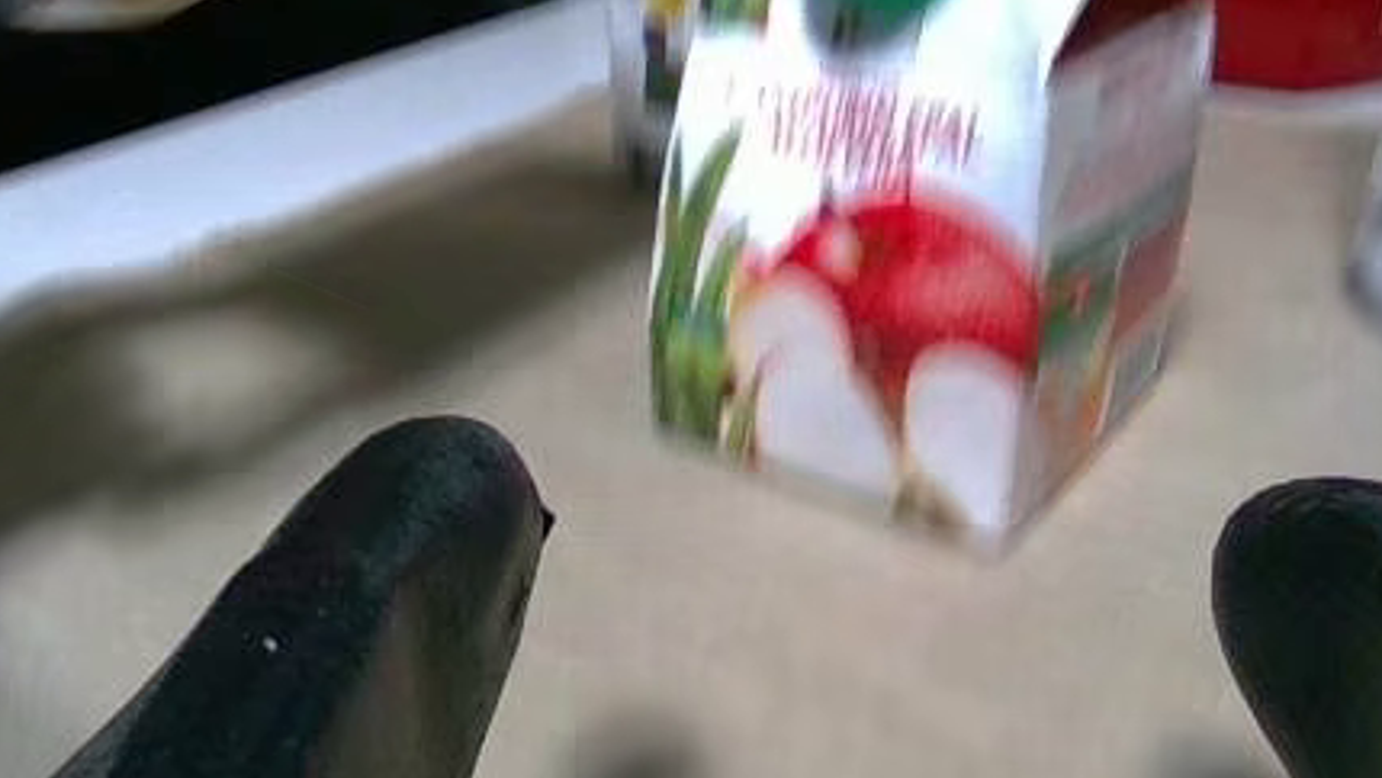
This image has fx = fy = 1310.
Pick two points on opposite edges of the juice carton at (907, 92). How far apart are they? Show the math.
Real size ≈ 8.1 cm
Endpoints: (682, 61), (1198, 132)
Size in pixels = sqrt((1198 - 682)^2 + (132 - 61)^2) = 521 px
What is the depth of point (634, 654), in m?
0.174
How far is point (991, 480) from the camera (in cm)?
18.7
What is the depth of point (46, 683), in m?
0.182
